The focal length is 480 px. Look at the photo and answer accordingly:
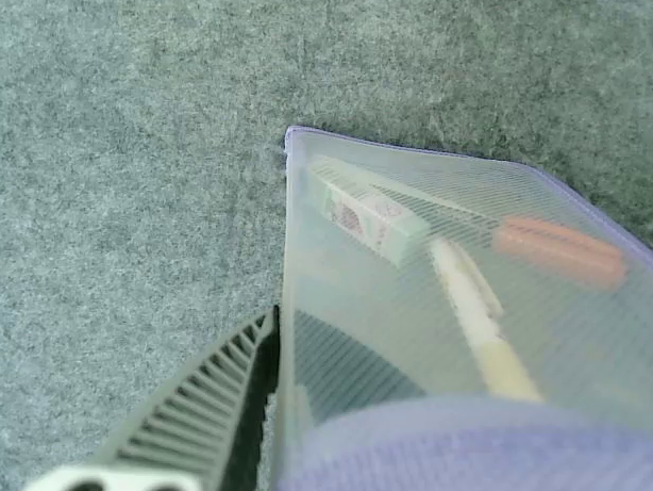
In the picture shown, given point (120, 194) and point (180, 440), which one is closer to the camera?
point (180, 440)

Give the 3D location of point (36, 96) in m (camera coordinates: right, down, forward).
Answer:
(-0.148, -0.076, 0.244)

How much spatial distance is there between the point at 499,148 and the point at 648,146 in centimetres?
7.8

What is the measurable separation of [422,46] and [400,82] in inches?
0.84

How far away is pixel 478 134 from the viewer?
0.819 ft

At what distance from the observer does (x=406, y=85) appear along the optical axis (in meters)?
0.248

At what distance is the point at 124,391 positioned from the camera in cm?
25.5

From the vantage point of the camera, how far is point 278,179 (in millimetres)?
249

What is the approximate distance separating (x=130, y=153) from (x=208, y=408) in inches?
7.52

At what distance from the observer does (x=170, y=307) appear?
0.828ft

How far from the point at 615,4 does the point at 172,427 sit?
0.284 meters

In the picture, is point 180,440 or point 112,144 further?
point 112,144

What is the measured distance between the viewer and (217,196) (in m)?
0.249

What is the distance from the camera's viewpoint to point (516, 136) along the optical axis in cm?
25.0

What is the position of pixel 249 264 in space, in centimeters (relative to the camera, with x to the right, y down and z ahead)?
(-4.1, 1.0, 25.2)

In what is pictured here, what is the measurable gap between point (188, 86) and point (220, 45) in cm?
2.7

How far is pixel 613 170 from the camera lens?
252 mm

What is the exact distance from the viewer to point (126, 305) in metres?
0.252

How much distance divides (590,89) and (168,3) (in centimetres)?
22.0

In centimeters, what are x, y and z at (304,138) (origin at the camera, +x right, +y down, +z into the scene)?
(-1.1, -5.5, 24.6)

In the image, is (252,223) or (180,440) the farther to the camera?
(252,223)
